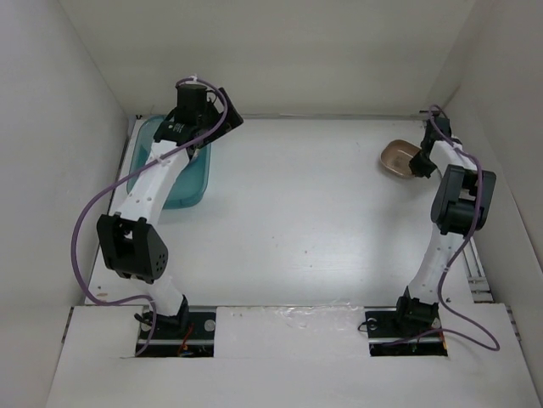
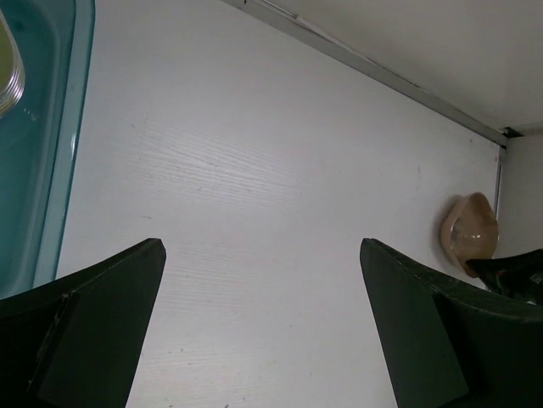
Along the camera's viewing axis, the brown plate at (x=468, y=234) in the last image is 666 mm out.
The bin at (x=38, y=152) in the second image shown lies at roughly 311 mm from the camera.
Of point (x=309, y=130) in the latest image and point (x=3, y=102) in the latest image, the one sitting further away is point (x=309, y=130) in the latest image.
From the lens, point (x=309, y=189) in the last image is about 467 mm away.
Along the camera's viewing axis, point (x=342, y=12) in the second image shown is 437 mm out.
